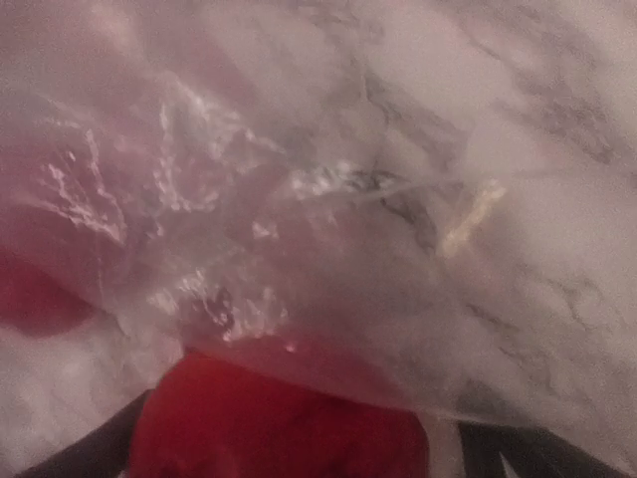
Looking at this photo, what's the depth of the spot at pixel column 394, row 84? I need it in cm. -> 11.3
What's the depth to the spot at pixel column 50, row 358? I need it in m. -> 0.144
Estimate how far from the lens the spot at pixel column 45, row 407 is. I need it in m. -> 0.144
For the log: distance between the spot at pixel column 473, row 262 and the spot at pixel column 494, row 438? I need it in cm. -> 5.4
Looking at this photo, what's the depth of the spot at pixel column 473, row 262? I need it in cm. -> 10.1
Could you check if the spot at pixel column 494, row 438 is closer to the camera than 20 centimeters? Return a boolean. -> true
